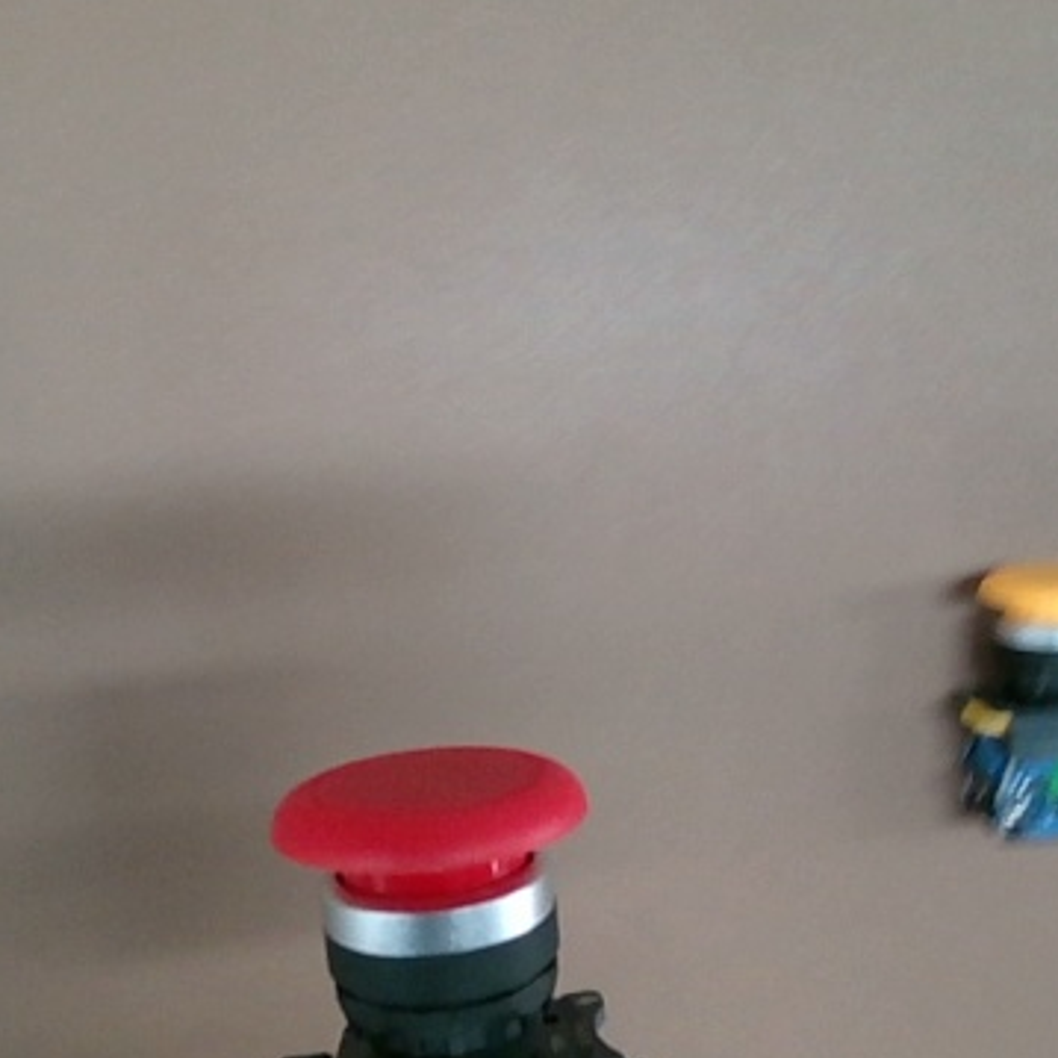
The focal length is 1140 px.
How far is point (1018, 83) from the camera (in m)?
0.306
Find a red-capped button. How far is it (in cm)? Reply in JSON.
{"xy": [431, 823], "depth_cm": 13.2}
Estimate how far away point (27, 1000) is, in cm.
34.3
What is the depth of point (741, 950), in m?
0.363
